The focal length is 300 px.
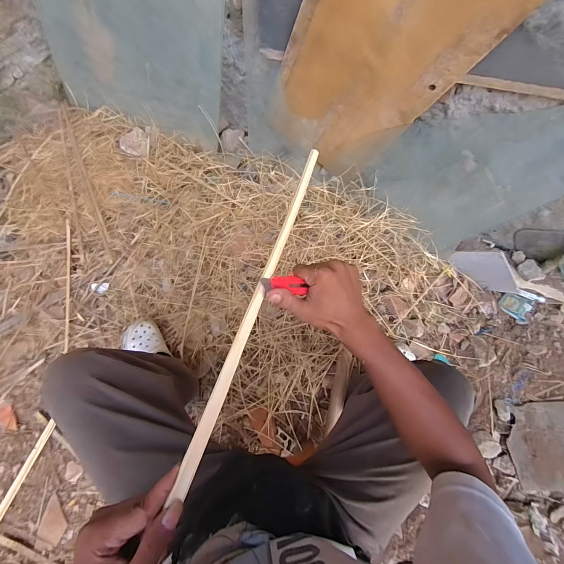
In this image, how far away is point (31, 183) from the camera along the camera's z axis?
103.0 cm

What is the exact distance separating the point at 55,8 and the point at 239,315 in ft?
3.746

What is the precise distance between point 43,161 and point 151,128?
39.6cm

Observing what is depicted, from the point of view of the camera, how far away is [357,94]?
83.6 centimetres

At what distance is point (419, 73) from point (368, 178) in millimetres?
311

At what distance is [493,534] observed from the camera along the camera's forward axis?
10.88 inches

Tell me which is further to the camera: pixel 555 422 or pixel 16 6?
pixel 16 6

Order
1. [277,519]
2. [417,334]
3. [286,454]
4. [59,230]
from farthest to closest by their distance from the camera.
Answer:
[59,230], [417,334], [286,454], [277,519]

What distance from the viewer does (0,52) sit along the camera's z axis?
103.8cm

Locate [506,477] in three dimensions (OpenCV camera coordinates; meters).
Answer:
(0.603, 0.525, 0.798)

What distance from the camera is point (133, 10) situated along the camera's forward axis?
2.852 feet

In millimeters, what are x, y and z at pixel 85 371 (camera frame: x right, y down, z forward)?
(-293, 134, 442)

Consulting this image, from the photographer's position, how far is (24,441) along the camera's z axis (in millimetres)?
815

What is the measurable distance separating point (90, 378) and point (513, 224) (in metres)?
1.174

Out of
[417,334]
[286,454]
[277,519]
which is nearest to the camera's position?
[277,519]

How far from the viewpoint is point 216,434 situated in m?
0.831

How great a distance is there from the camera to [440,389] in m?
0.464

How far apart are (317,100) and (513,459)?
1163 mm

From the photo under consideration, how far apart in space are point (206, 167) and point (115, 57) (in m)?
0.450

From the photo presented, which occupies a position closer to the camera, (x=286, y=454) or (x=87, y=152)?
(x=286, y=454)

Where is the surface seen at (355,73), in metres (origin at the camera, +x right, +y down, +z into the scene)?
(0.195, -0.554, 0.789)

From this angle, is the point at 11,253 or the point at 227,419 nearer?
the point at 227,419

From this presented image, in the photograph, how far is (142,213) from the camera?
103.5 cm
